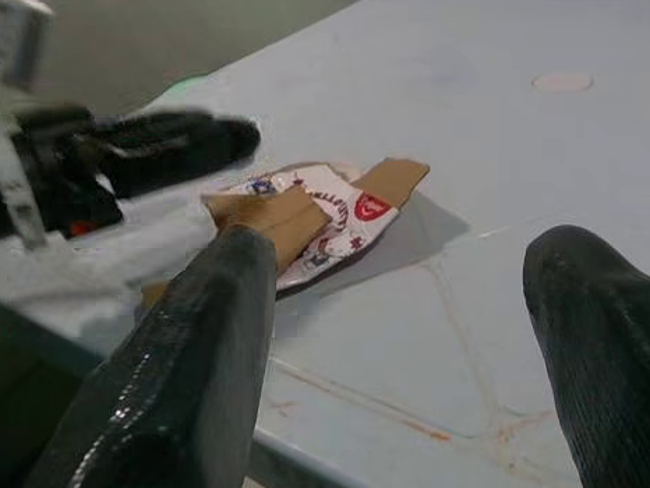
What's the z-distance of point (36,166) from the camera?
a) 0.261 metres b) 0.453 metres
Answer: a) 0.261 metres
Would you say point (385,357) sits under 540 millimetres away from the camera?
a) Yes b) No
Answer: a) Yes
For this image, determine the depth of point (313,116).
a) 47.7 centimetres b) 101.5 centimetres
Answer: a) 47.7 centimetres
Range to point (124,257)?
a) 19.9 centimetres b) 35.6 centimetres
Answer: b) 35.6 centimetres
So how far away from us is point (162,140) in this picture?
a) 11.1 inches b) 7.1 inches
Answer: a) 11.1 inches
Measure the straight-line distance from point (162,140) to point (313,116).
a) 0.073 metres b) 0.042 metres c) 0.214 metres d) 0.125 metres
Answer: c) 0.214 metres
